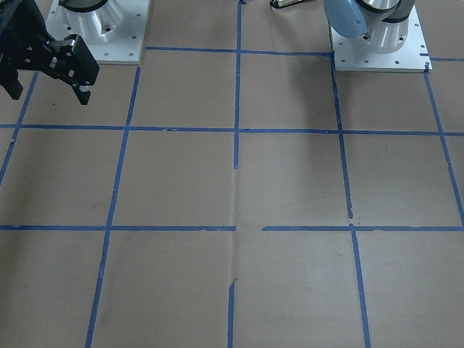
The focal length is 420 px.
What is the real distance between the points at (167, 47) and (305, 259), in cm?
64.6
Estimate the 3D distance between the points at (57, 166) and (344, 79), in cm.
69.4
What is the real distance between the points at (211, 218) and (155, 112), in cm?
30.2
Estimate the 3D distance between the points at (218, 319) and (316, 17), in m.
0.82
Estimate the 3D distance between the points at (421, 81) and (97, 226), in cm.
83.5
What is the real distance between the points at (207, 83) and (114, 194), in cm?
34.7
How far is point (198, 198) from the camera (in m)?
0.88
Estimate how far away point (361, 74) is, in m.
1.08
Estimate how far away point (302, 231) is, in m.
0.86
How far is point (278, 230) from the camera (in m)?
0.85
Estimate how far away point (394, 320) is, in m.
0.78
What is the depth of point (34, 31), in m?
0.45
